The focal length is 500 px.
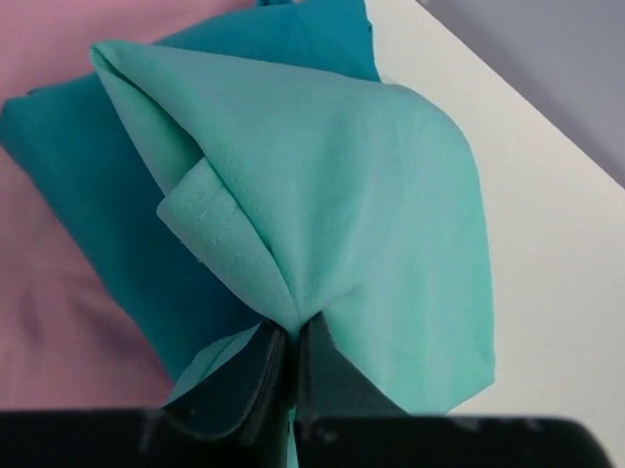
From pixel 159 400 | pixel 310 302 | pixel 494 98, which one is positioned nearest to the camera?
pixel 310 302

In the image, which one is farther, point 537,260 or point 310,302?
point 537,260

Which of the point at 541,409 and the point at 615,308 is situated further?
the point at 615,308

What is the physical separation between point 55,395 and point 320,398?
19.3cm

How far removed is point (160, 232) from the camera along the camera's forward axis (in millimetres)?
200

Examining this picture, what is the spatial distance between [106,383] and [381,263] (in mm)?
156

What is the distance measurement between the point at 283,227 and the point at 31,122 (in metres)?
0.13

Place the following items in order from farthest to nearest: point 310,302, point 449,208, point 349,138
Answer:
point 449,208, point 349,138, point 310,302

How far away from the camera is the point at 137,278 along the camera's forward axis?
20.3 centimetres

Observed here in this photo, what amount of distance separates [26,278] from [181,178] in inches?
4.79

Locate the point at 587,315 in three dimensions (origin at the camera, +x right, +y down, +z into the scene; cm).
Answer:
(24.3, 7.2, 43.2)

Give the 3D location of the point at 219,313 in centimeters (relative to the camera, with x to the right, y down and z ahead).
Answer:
(-3.7, 3.2, 20.0)

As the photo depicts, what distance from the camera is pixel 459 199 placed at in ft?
0.72

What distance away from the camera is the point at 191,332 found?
0.652 feet

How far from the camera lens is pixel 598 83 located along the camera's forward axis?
0.35 metres

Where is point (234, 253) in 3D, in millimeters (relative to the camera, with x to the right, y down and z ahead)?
(-20, 5, 129)

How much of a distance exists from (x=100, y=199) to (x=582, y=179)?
1.267 ft

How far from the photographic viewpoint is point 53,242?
22.0cm

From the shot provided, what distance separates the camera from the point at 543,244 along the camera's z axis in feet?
1.33

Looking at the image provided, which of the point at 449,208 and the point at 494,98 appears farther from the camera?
the point at 494,98

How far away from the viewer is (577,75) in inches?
14.10

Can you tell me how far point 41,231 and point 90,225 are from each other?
0.101 ft

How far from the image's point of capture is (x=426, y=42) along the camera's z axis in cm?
35.0
